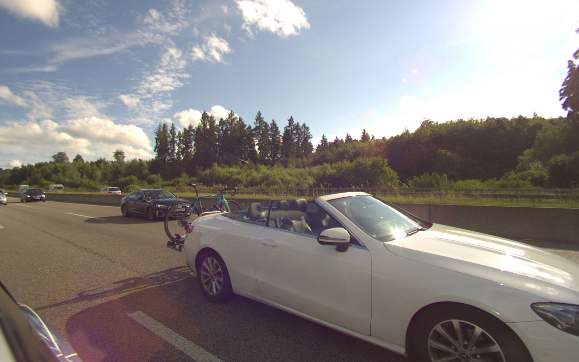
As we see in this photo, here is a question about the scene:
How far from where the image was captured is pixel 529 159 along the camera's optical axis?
227 feet

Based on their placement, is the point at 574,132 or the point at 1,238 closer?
the point at 1,238

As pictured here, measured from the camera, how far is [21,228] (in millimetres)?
11783

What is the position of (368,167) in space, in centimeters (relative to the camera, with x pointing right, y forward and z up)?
(1023, 3707, 150)

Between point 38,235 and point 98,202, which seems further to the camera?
point 98,202

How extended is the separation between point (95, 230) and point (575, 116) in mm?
94787

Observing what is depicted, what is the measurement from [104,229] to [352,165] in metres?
31.3

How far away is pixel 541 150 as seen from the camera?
64.8 m

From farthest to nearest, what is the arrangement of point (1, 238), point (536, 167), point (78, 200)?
1. point (536, 167)
2. point (78, 200)
3. point (1, 238)

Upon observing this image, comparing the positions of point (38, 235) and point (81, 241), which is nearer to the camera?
point (81, 241)

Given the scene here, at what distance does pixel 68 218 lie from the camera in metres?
15.6

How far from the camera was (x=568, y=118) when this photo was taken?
230ft

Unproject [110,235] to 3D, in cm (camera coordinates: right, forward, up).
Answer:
(-557, 963, -172)

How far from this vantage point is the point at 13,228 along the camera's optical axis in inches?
465

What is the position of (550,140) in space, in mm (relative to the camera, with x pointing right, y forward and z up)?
(56802, 64291, 8195)

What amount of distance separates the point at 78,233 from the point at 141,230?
1.94 meters

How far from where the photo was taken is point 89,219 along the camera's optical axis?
1474 centimetres

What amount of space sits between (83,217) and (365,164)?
28972 millimetres

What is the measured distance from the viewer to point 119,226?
11.9 metres

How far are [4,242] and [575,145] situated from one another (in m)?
85.6

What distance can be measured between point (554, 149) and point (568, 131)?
4.48m

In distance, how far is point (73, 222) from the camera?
45.2 ft

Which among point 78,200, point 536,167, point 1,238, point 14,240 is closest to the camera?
point 14,240
